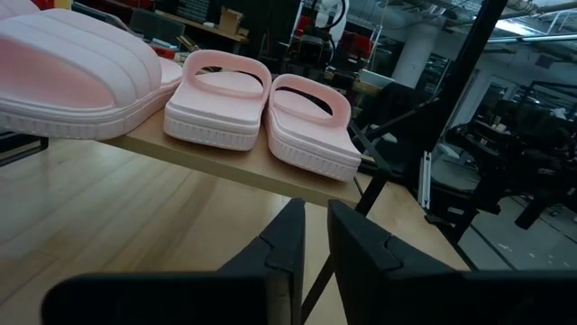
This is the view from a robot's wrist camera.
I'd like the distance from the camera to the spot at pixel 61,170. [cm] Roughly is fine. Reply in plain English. In this image, the depth of the spot at pixel 61,170 is roughly 38 cm.
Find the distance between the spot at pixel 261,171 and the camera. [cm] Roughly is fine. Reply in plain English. The spot at pixel 261,171 sits 26 cm from the camera.
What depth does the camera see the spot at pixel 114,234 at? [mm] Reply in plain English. Along the camera's viewing axis, the spot at pixel 114,234 is 314 mm out.
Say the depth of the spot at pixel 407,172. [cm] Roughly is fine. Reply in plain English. In this image, the depth of the spot at pixel 407,172 is roughly 79 cm.
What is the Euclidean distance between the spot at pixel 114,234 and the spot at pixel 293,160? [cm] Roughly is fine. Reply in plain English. The direct distance between the spot at pixel 114,234 and the spot at pixel 293,160 works out to 21 cm.
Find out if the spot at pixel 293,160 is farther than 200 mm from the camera yes
